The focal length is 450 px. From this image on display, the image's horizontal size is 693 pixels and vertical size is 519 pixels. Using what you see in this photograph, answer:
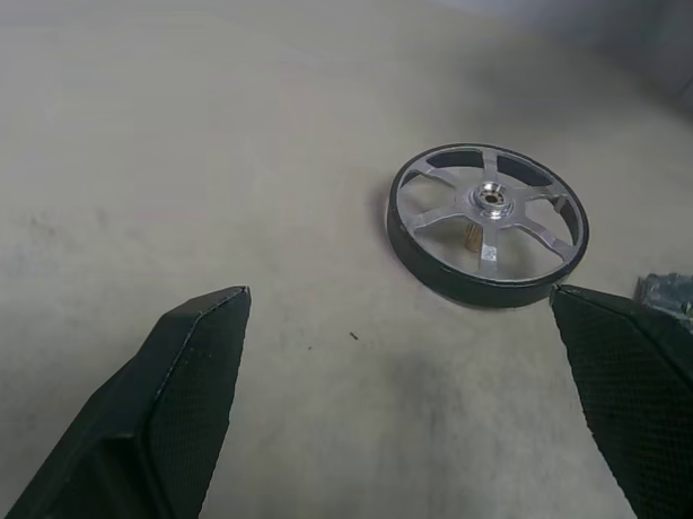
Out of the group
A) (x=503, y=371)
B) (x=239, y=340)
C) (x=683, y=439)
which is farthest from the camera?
(x=503, y=371)

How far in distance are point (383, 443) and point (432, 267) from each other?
0.206 ft

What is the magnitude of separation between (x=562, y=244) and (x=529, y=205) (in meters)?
0.040

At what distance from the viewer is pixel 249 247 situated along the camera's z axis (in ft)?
0.480

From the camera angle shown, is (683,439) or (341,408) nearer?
(683,439)

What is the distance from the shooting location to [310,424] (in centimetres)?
10.9

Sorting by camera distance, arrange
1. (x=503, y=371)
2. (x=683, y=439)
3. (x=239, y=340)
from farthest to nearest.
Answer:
1. (x=503, y=371)
2. (x=239, y=340)
3. (x=683, y=439)

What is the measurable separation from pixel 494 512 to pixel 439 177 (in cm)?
11.6

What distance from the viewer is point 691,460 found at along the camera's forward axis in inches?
2.35

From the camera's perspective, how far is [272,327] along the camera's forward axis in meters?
0.126

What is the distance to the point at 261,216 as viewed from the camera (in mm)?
158

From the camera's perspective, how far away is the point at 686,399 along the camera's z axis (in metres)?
0.059

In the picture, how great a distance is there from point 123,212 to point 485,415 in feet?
0.416

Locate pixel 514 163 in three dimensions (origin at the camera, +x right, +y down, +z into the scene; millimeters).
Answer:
(71, -41, 186)

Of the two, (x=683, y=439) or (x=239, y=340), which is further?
(x=239, y=340)

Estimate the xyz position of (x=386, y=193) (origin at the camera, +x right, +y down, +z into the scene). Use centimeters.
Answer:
(1.8, -2.8, 19.1)

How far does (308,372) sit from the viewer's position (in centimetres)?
11.9

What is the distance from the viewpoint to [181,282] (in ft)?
0.422

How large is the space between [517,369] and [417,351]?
1.35 inches

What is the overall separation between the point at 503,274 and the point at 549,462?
2.80 inches

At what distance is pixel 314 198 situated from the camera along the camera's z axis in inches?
6.87

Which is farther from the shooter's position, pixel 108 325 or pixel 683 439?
pixel 108 325

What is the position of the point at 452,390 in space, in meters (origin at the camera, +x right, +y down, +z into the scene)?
(0.031, 0.038, 0.127)
